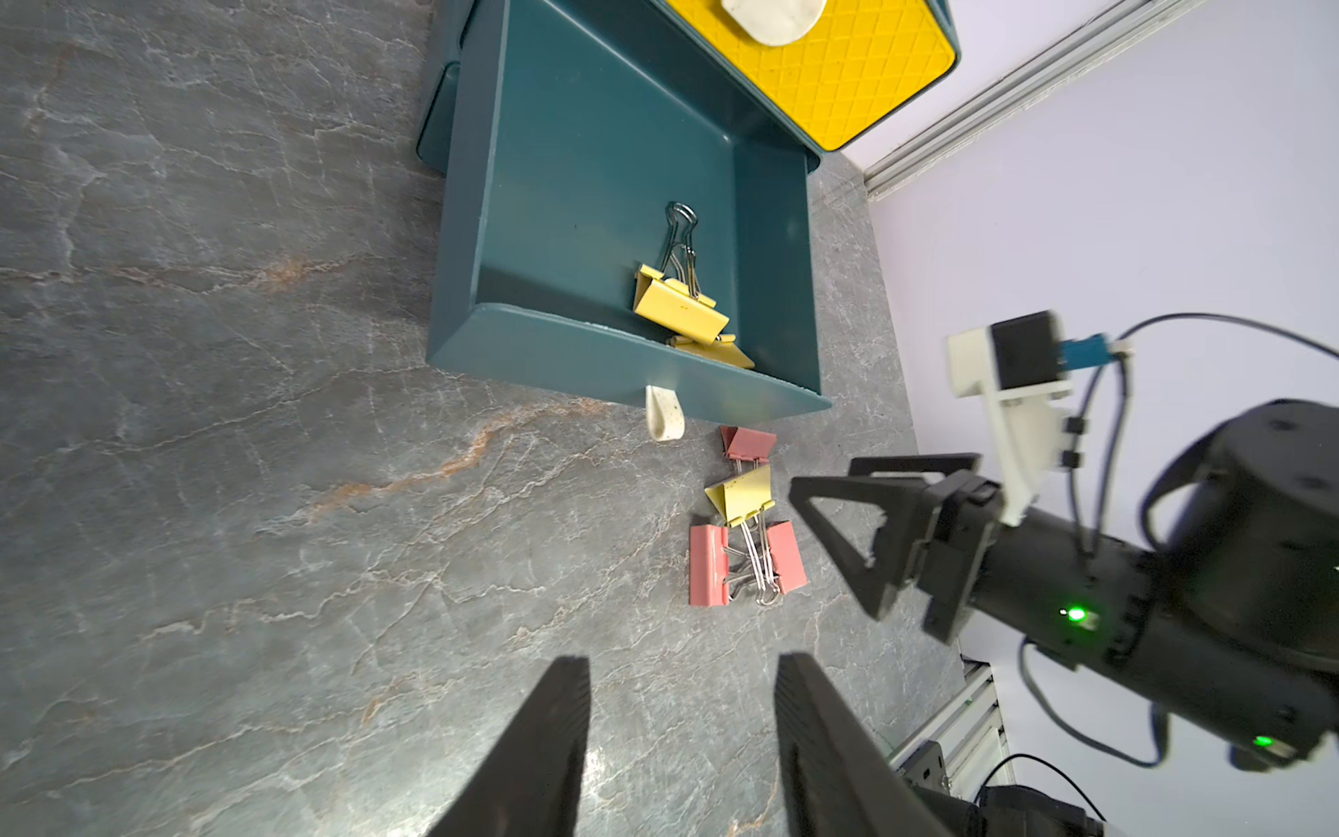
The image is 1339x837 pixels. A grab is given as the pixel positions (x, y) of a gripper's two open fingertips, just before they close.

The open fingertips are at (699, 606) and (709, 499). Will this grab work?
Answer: No

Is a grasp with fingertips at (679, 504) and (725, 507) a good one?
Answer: No

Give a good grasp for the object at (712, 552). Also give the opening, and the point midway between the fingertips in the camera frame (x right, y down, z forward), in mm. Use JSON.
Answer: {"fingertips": [[671, 568], [734, 552]], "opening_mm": 65, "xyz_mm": [21, 101, 343]}

